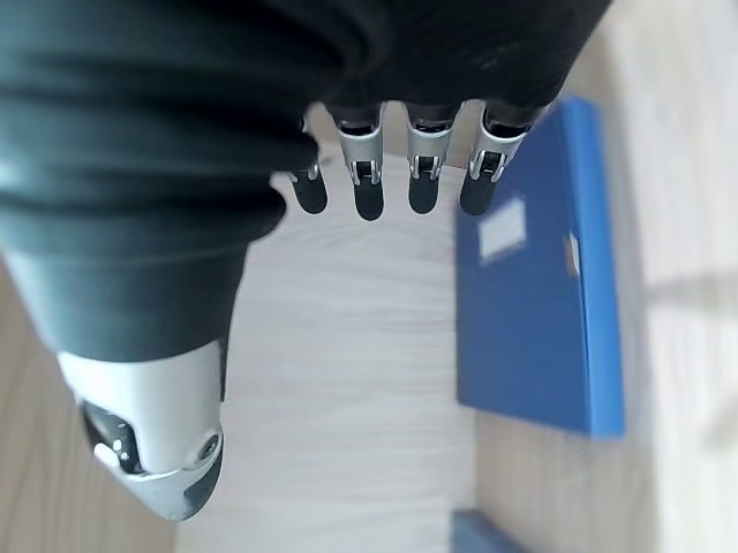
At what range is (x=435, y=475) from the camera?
1.670 ft

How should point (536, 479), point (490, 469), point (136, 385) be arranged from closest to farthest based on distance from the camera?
1. point (136, 385)
2. point (536, 479)
3. point (490, 469)

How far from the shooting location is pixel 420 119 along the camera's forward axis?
121 mm

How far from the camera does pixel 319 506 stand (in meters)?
0.46

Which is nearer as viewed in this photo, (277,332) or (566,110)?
(566,110)

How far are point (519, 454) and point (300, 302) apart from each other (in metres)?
0.33

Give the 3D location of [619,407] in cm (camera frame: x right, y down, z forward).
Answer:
(24.0, 10.2, 32.6)

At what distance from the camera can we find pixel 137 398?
64 mm

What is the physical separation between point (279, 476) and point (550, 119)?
0.50 meters

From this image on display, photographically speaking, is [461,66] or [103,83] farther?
[461,66]

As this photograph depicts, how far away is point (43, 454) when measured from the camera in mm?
232

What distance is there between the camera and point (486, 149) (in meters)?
0.14

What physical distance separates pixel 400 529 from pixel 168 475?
501 mm

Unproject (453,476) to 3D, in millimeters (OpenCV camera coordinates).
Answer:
(146, 258, 515)

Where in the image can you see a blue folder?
[542, 277]

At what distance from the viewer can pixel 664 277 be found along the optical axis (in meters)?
0.31

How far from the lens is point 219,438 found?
0.09m

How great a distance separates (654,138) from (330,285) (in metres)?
0.37
